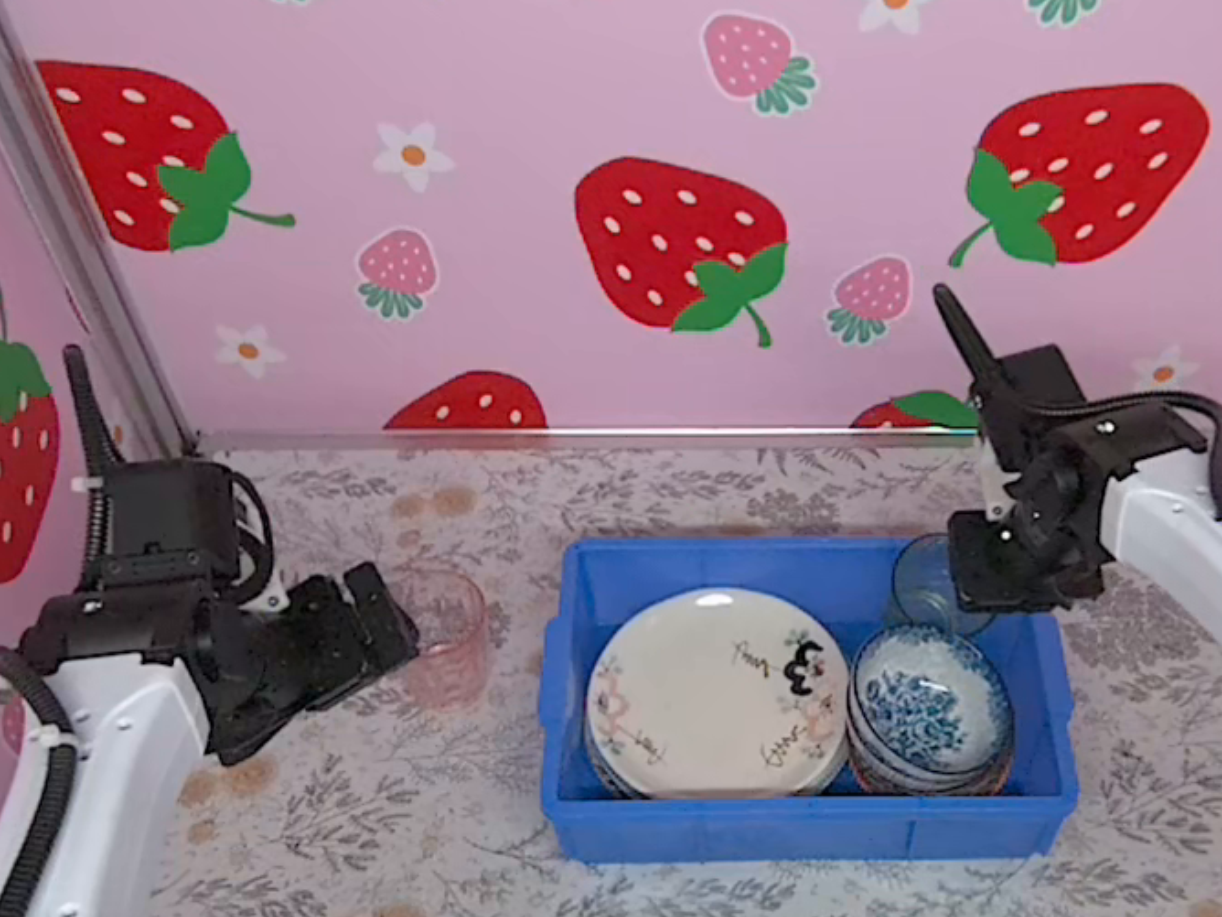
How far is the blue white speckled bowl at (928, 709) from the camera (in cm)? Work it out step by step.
Opposite edges: (842, 709), (1014, 709)
Physical span ≈ 12.1 cm
Apparent span = 1014 − 842 = 172 px
Focal length ≈ 1340 px
Distance from the camera = focal length × physical span / apparent span = 1340 × 12.1 / 172 = 94.3 cm
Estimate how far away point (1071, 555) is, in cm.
83.1
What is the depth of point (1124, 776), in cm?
101.4
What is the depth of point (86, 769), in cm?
52.2
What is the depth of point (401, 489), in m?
1.208
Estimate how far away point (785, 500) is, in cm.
120.3
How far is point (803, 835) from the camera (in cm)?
97.9
